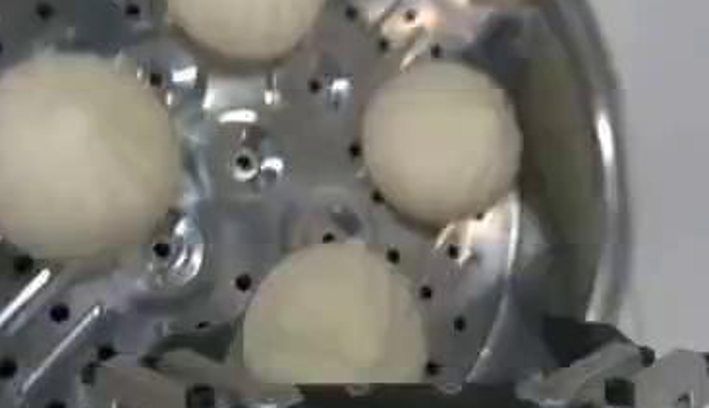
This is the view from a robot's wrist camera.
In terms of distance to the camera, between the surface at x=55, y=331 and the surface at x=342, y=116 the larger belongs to the surface at x=342, y=116.
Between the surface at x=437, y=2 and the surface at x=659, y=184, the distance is 27.5 cm.
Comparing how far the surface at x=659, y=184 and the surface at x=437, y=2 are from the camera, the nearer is the surface at x=437, y=2.
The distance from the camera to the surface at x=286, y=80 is 29.6 cm.
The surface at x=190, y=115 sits 27.6 cm from the camera.
